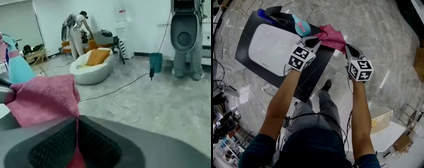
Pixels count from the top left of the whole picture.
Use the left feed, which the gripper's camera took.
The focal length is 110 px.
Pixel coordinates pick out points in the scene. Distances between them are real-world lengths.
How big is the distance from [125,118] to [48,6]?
477.1 centimetres

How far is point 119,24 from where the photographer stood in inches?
95.20

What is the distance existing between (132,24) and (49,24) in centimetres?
334.9

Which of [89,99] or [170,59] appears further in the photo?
[170,59]

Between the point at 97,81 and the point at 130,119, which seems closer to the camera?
the point at 130,119

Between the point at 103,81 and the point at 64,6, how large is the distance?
3677mm

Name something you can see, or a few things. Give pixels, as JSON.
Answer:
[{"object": "towel", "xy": [45, 98]}]

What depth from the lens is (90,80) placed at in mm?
1861

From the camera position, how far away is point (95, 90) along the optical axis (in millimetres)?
1770

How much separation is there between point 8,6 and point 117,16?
3.953 metres

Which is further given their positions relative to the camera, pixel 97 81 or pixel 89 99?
pixel 97 81

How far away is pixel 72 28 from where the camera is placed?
8.925 ft

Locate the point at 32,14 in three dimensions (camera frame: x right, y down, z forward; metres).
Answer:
(-2.750, -2.655, 3.203)

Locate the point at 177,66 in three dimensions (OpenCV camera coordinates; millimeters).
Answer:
(1099, -227, 1639)

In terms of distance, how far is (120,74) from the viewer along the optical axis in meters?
2.121

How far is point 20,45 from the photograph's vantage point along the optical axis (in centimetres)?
330.5

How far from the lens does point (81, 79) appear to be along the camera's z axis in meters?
1.871

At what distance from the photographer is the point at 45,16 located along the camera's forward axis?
3.520 meters
